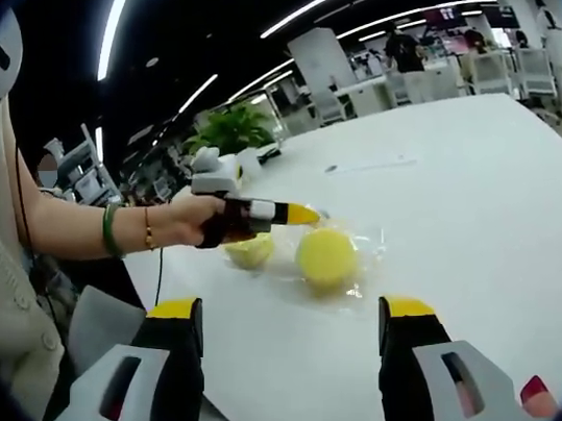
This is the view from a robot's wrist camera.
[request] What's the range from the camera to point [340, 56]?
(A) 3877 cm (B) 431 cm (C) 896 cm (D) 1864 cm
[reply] (B) 431 cm
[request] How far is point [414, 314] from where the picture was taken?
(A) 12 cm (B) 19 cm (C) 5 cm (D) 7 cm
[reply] (D) 7 cm
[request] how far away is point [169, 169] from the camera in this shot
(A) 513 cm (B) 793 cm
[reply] (A) 513 cm
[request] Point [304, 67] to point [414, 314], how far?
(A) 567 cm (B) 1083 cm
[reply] (A) 567 cm
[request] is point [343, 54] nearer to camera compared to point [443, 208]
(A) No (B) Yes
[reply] (A) No
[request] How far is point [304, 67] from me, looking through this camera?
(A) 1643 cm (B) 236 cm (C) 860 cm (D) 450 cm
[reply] (D) 450 cm
